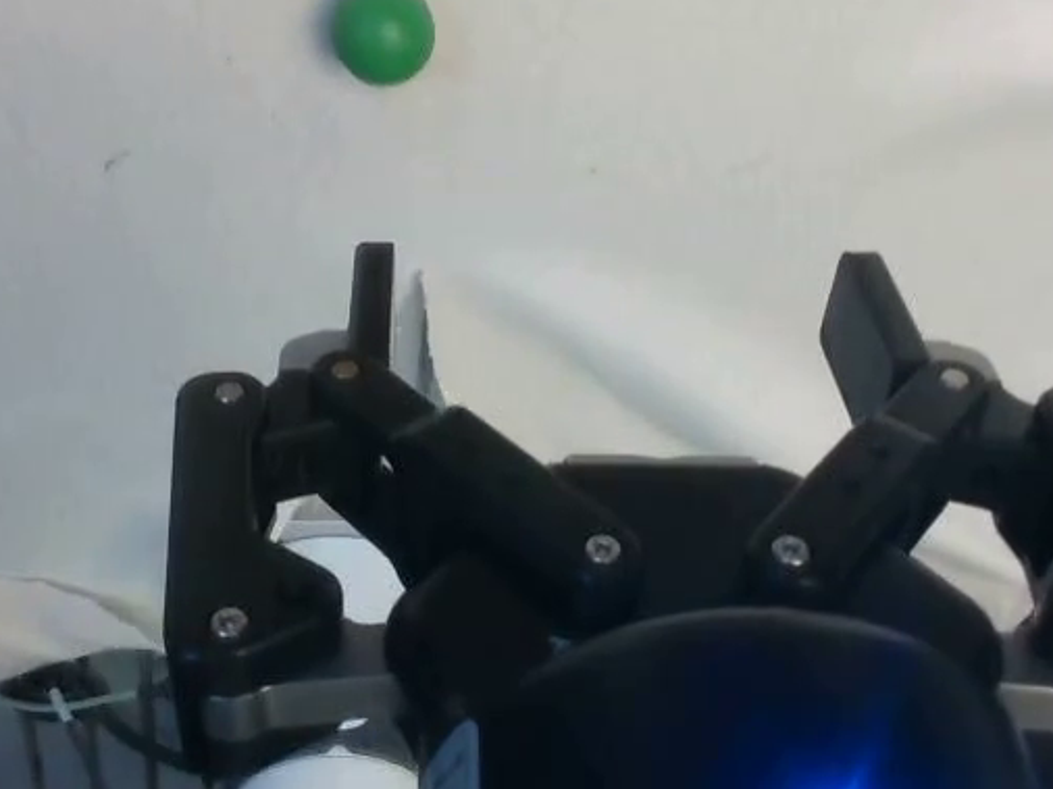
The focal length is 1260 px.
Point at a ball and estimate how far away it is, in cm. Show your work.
Location: (383, 30)
Edges: (331, 31), (433, 31)
Size in the image = 433 - 331 = 102 px
Physical size ≈ 4.2 cm
Depth = focal length × physical size / size in the image = 1260 × 4.2 / 102 = 51.9 cm
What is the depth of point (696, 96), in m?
0.58
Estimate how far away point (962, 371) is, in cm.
17.8
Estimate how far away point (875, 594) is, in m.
0.14
